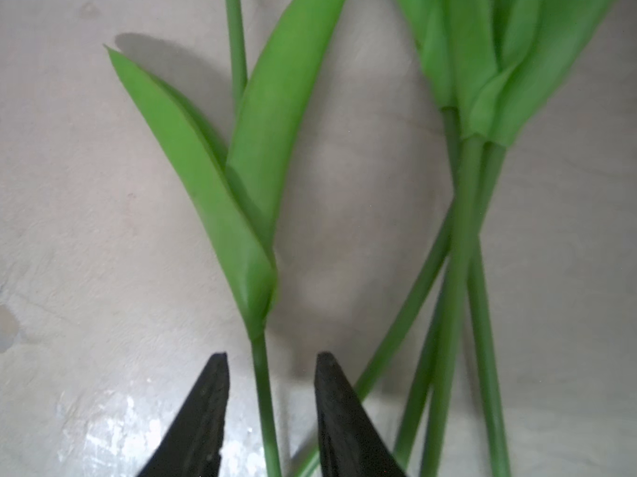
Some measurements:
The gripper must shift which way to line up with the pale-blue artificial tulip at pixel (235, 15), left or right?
Left.
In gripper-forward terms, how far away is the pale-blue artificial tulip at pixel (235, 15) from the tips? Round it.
Approximately 2in.
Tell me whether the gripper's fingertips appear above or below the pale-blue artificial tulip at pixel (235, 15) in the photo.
Below.
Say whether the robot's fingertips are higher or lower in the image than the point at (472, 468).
Higher.
